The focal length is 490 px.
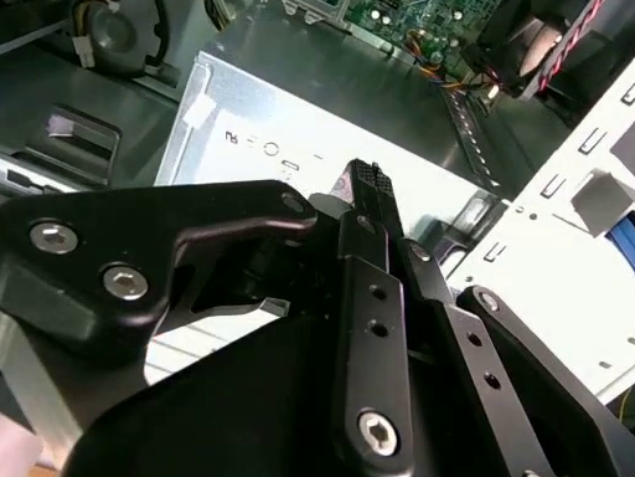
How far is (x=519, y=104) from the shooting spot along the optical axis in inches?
10.37

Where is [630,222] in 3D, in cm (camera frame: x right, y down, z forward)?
(22.3, -1.1, 33.9)

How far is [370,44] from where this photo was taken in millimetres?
313

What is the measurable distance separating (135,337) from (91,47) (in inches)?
12.62

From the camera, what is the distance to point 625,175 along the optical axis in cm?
36.1

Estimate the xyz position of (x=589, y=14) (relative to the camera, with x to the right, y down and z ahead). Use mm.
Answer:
(91, -75, 157)

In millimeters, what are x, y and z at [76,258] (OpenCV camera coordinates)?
(-35, 3, 73)

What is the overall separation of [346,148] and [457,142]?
0.236ft

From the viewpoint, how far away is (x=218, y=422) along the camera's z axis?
6.6 cm

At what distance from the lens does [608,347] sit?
478 mm

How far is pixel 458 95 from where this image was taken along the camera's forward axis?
0.324m

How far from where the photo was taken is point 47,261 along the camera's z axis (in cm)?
7.0

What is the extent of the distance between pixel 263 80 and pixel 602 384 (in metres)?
0.500

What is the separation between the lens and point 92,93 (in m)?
0.319

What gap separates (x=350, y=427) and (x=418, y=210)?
167 millimetres

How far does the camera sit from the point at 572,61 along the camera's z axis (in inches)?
7.08

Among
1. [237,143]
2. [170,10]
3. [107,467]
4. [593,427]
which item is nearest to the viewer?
[107,467]

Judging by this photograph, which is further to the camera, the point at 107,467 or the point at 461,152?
the point at 461,152

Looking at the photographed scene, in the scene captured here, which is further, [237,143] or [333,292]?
[237,143]

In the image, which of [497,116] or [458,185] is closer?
[458,185]

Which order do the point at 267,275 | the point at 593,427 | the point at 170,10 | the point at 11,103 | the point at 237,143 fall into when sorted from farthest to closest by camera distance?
the point at 170,10 > the point at 11,103 > the point at 237,143 > the point at 267,275 > the point at 593,427

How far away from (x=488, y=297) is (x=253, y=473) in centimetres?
7.8

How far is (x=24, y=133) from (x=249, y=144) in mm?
136
